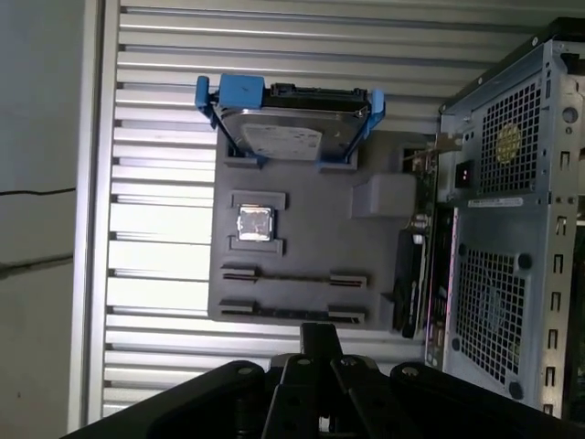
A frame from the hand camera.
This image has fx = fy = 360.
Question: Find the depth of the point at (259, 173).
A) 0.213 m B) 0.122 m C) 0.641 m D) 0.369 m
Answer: D

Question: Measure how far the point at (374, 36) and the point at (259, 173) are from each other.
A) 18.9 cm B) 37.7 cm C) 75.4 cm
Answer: A

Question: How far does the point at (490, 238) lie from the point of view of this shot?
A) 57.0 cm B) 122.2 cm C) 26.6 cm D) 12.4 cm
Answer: C

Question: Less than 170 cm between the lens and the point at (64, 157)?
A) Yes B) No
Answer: A

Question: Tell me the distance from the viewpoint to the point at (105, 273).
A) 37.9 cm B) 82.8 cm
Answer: A

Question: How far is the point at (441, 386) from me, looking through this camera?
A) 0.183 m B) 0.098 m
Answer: B

